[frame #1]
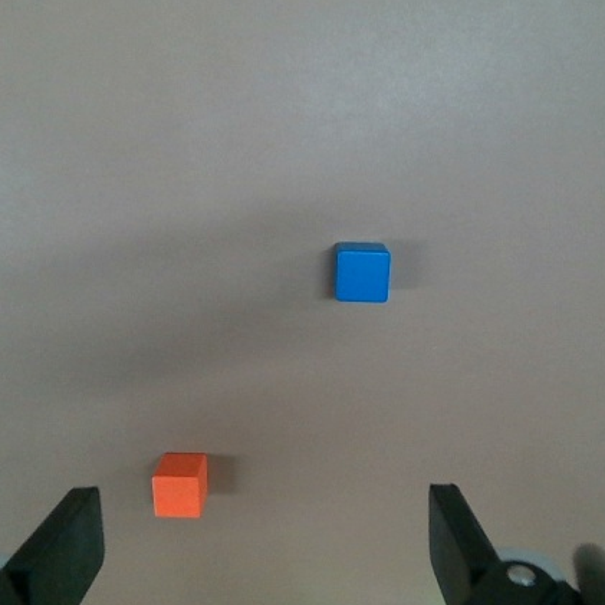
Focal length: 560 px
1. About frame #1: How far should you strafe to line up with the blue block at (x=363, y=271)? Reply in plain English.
0.071 m right.
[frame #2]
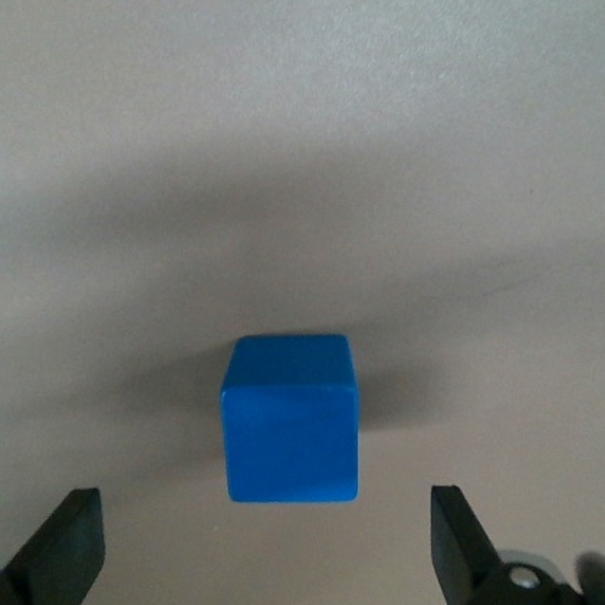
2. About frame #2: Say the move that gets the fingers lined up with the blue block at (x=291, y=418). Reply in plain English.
Needs 0.007 m right and 0.011 m up to point at the blue block at (x=291, y=418).
